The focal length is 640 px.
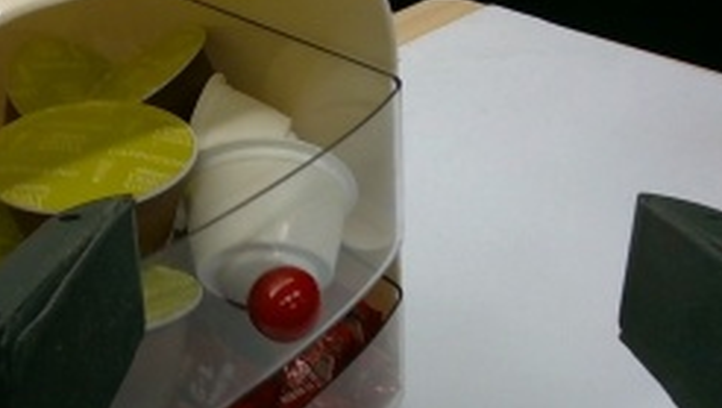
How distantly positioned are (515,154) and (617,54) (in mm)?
173

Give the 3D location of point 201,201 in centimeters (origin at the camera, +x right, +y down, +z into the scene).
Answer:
(-4.2, -0.1, 16.4)

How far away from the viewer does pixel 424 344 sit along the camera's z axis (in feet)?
1.004

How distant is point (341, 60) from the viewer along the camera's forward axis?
18.0 cm

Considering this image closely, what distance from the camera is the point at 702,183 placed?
388 mm

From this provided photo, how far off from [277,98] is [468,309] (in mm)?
170

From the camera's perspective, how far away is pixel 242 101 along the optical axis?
0.192 meters

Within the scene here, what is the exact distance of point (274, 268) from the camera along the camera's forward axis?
0.473 feet

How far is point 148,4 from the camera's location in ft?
0.703

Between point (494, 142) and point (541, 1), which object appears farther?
point (541, 1)

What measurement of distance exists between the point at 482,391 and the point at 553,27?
15.44 inches

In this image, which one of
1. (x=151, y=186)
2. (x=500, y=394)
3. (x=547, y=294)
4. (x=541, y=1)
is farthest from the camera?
(x=541, y=1)

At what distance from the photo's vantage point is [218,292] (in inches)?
6.04

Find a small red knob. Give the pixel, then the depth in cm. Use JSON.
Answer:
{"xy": [280, 303], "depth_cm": 14.0}

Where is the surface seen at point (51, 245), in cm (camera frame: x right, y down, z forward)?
(-3.9, 0.5, 7.8)

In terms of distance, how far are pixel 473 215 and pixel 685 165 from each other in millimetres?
140

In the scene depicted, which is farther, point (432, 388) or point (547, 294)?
point (547, 294)

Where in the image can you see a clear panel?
(327, 165)

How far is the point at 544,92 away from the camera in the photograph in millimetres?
482
